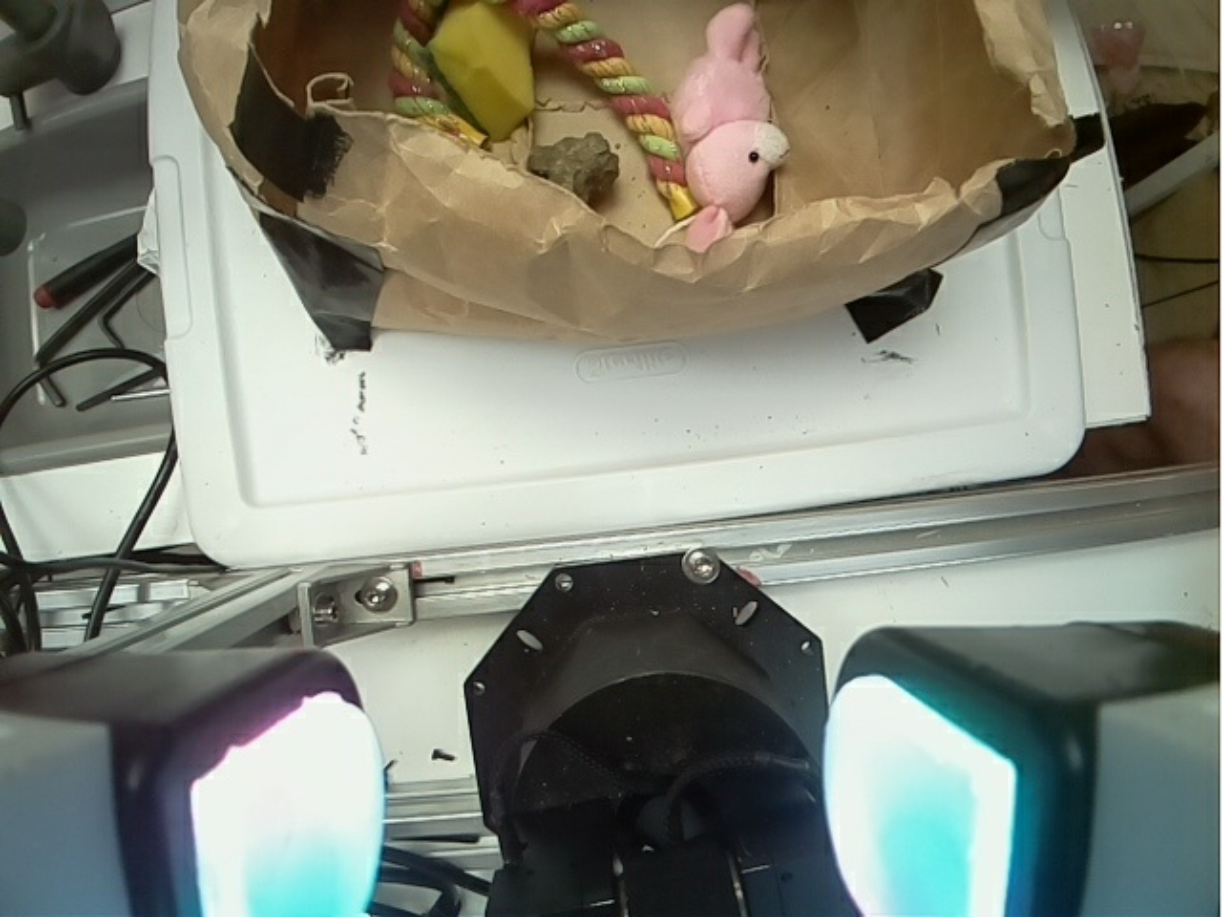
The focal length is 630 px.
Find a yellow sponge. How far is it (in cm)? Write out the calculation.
Position in the image: (482, 63)
Edges: (456, 90), (530, 36)
Size in pixels = √((530 - 456)² + (90 - 36)²) = 92 px
True size ≈ 3.9 cm
Distance from the camera = focal length × true size / size in pixels = 630 × 3.9 / 92 = 26.7 cm
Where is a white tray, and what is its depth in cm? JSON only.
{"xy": [631, 423], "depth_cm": 28.9}
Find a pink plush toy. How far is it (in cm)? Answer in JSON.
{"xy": [730, 119], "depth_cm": 25.0}
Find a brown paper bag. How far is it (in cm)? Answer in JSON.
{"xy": [575, 251], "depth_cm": 15.3}
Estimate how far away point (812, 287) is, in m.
0.173
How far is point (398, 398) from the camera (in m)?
0.294
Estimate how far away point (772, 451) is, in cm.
28.6
